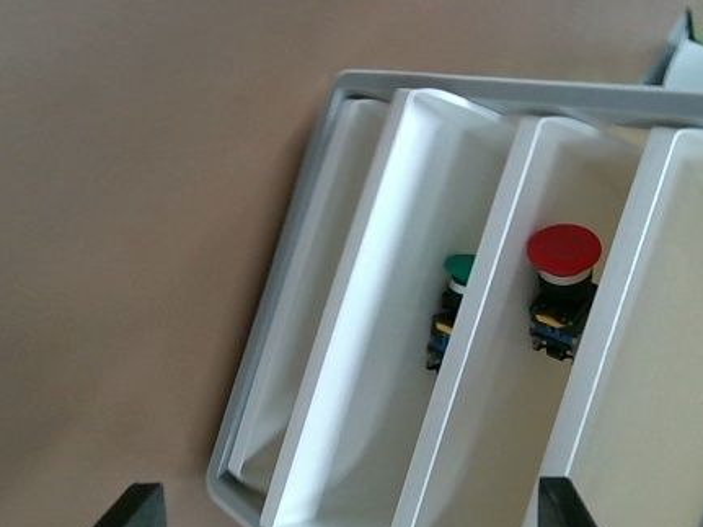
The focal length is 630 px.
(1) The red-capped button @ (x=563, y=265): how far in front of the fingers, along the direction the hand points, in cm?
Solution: 16.5
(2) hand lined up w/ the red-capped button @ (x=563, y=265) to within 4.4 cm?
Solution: No
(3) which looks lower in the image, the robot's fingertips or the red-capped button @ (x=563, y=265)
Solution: The robot's fingertips
